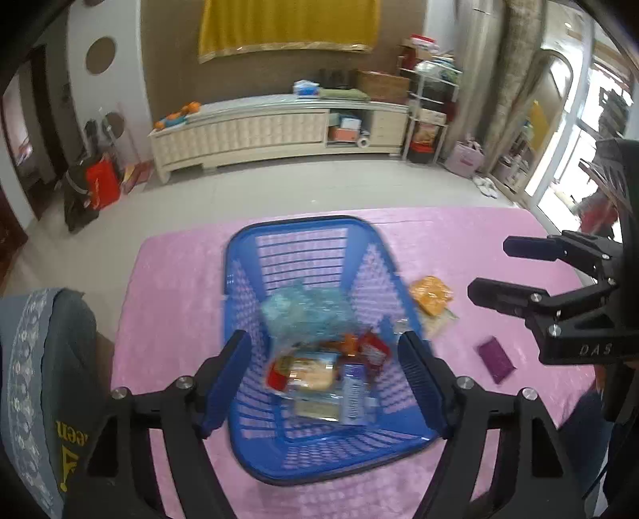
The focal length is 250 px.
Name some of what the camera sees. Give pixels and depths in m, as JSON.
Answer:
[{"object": "blue basket", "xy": [304, 239], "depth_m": 0.305}]

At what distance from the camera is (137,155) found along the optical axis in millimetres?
1345

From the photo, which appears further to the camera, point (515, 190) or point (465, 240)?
point (515, 190)

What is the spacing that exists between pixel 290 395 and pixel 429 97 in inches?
72.09

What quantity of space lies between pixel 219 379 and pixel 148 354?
317mm

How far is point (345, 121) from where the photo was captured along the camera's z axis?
139.6cm

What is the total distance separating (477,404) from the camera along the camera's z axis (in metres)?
0.061

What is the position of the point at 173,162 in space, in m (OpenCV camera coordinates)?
(-0.967, -0.685, 1.257)

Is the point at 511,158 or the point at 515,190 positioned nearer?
the point at 515,190

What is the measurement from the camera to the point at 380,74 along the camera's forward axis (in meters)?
1.192

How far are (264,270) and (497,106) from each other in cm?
218.9

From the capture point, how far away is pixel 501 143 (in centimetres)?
150.0

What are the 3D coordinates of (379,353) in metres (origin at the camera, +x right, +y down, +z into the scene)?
(0.067, 0.102, 0.274)

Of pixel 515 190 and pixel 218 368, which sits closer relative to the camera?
pixel 218 368

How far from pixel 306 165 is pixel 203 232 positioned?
3.949ft

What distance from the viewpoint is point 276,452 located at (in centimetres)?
17.4

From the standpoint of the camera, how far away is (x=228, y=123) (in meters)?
1.190

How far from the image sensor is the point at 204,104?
130.8 centimetres
